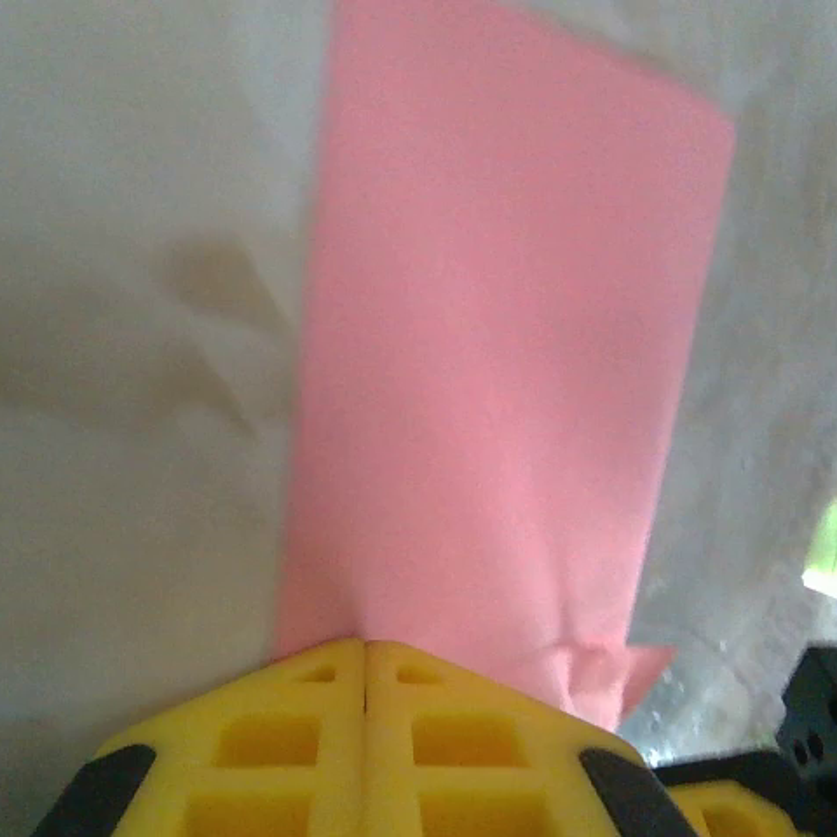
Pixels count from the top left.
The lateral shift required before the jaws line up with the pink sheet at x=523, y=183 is 2.1 centimeters right.
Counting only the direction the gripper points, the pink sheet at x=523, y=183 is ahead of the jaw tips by 2.7 centimeters.
